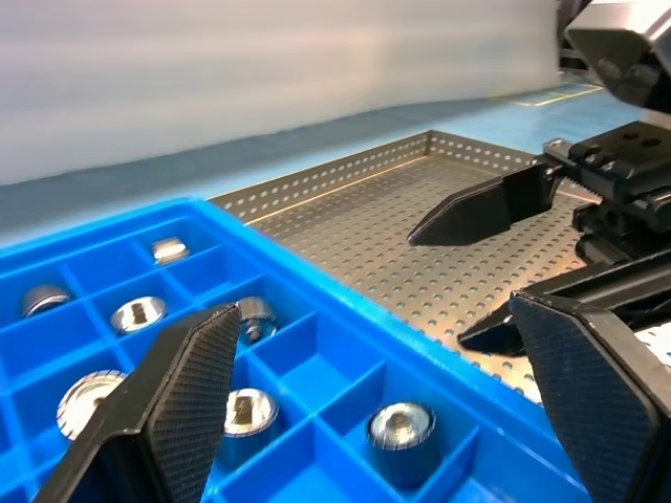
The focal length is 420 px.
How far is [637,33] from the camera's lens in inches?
4.57

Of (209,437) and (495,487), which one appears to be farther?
(495,487)

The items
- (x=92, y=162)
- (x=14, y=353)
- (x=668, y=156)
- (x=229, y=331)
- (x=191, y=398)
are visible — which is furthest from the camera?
(x=92, y=162)

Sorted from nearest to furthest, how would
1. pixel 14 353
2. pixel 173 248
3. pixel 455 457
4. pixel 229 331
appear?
1. pixel 229 331
2. pixel 455 457
3. pixel 14 353
4. pixel 173 248

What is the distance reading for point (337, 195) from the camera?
0.498 m

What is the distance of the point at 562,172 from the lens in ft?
0.588

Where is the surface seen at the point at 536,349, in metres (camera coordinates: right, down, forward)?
(0.046, 0.022, 0.094)

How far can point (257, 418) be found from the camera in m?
0.199

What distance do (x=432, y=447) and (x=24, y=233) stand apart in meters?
0.417

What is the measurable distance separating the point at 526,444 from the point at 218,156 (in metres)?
0.528

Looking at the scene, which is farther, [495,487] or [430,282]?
[430,282]

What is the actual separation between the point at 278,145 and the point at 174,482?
0.602 m

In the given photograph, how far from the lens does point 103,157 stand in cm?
53.9

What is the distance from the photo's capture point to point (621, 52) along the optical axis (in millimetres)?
127

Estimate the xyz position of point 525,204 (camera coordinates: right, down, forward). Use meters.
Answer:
(0.086, -0.022, 0.186)

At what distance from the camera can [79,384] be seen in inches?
8.13

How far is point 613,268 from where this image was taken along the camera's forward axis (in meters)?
0.131

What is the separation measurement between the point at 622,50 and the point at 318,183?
1.271ft

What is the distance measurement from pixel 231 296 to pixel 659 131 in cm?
23.6

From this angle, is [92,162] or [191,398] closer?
[191,398]

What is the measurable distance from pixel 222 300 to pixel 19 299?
0.139 metres

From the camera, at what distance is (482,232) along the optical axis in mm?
190

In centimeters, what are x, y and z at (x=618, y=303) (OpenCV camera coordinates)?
(8.7, 1.5, 12.6)
